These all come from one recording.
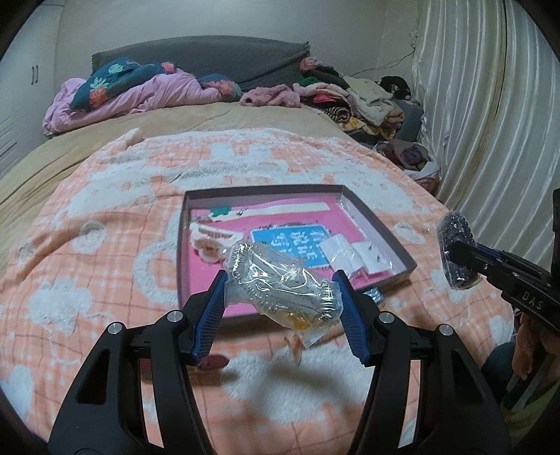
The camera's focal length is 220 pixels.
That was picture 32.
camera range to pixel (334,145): 0.75 m
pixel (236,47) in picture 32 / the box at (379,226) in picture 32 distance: 2.01 m
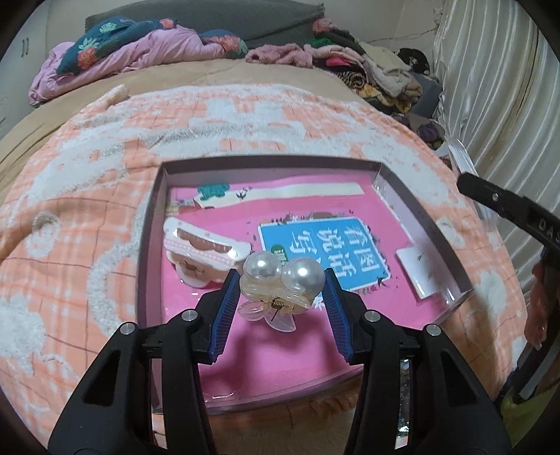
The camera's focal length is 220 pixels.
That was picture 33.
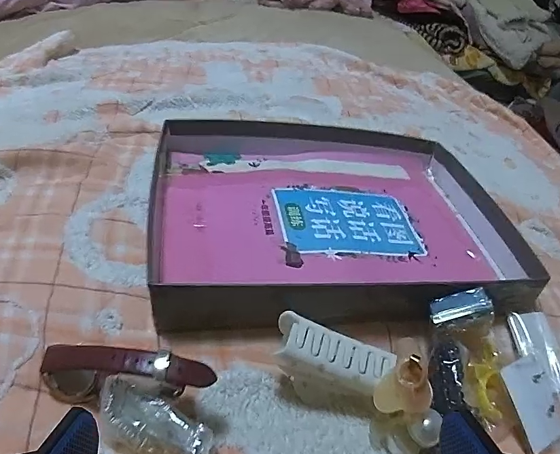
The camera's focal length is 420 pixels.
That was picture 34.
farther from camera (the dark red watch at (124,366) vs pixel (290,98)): pixel (290,98)
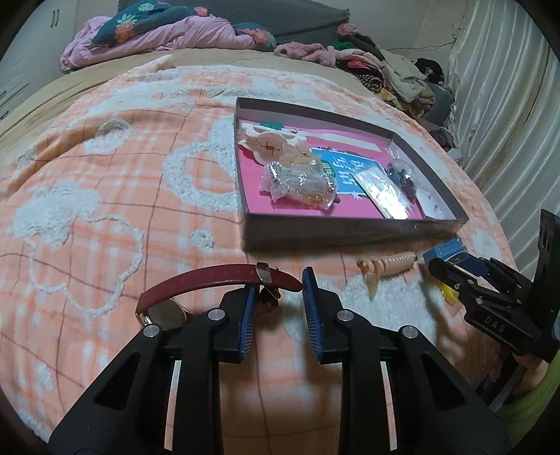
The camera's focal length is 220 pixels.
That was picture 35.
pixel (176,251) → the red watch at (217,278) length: 0.06 m
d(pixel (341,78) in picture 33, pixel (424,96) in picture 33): 0.76 m
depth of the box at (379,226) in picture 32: 0.33 m
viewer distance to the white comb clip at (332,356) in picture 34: 0.21 m
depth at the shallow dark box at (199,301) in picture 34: 0.23 m
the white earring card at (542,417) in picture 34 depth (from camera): 0.22 m
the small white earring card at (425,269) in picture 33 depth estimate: 0.20 m
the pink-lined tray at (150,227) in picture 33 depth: 0.16 m
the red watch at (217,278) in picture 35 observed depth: 0.10 m
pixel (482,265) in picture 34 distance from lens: 0.34 m
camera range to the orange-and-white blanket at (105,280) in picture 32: 0.21 m
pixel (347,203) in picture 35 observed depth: 0.22 m
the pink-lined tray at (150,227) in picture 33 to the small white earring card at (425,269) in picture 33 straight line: 0.28 m
